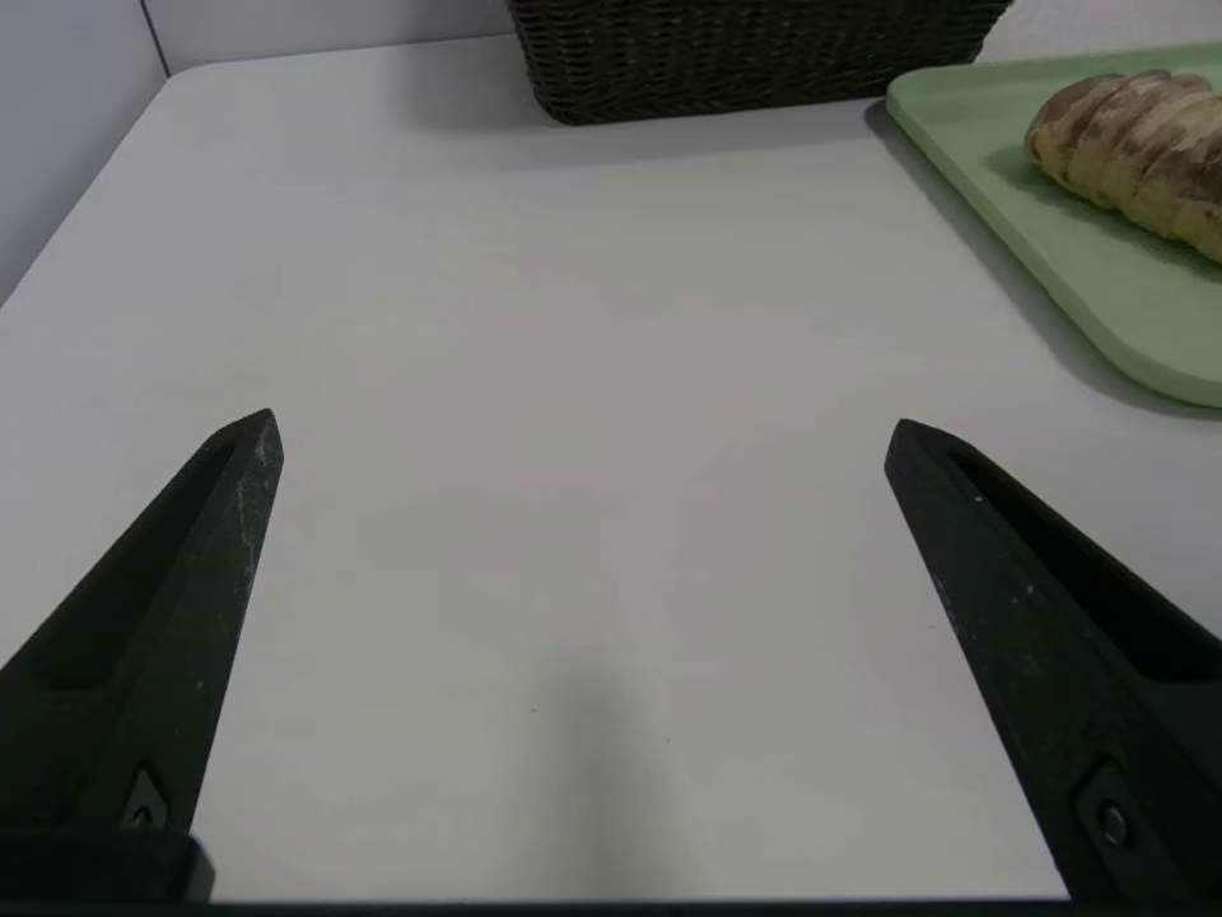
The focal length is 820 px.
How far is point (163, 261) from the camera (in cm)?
37.7
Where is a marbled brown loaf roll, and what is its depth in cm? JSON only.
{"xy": [1207, 163], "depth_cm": 29.8}
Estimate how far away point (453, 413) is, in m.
0.285
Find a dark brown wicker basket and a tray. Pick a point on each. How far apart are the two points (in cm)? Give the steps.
Dark brown wicker basket: at (635, 59), depth ≈ 41.3 cm
Tray: at (1217, 335), depth ≈ 27.8 cm
Difference in the image plane ≈ 24.1 cm
Depth difference = 41.3 - 27.8 = 13.5 cm
Straight-line distance = √(difference in the image plane² + depth difference²) = √(24.1² + 13.5²) = 27.6 cm
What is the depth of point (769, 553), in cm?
23.1
